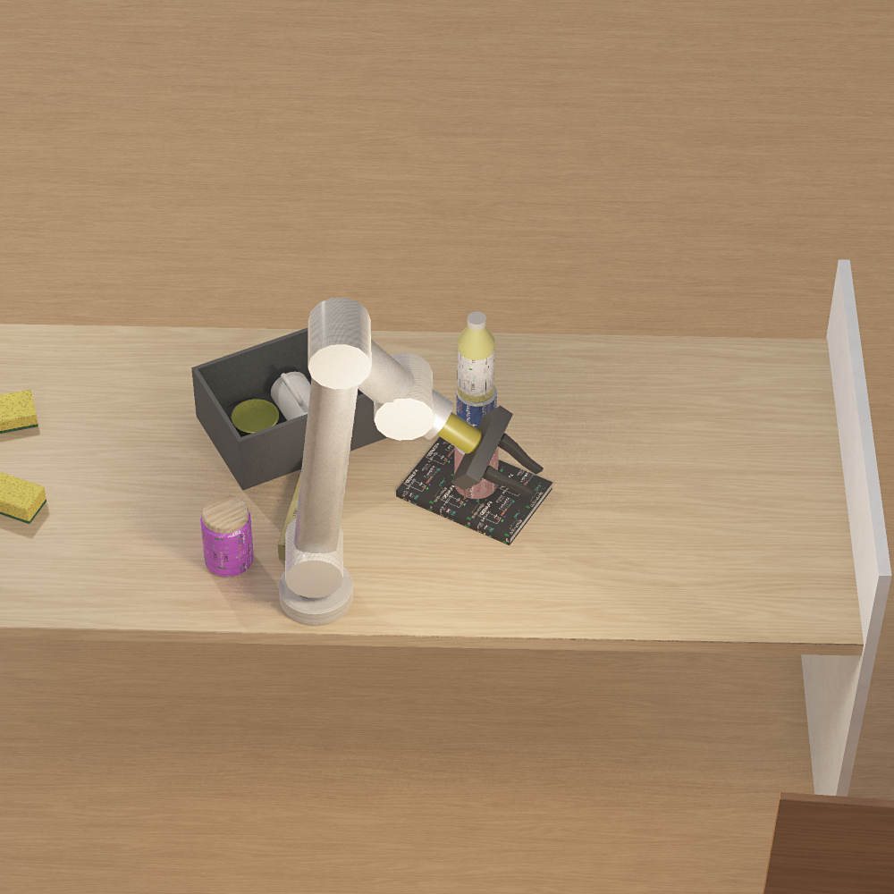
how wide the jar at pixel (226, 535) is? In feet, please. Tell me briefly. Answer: Roughly 0.3 feet.
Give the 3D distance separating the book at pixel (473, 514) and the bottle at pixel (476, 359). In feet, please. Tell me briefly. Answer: About 1.1 feet.
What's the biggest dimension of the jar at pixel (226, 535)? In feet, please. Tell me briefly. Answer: Around 0.5 feet, longest side.
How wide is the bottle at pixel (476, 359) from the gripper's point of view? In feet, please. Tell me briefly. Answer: About 0.2 feet, judging by the image.
